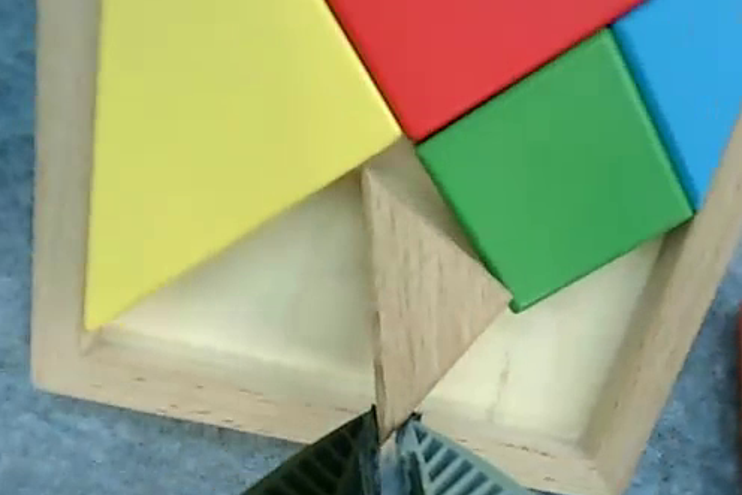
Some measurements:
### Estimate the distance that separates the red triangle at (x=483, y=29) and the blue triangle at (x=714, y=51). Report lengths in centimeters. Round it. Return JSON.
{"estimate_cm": 4}

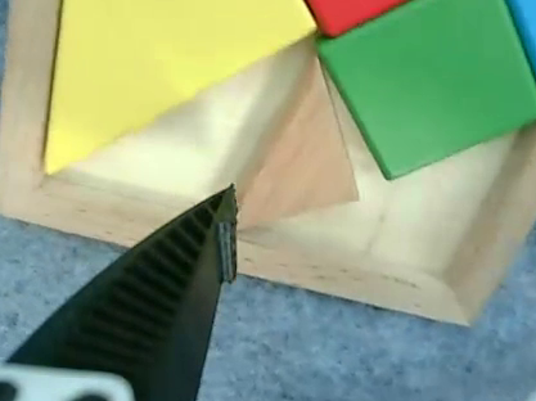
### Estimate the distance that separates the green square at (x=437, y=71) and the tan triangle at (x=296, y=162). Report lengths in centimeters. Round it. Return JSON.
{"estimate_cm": 4}

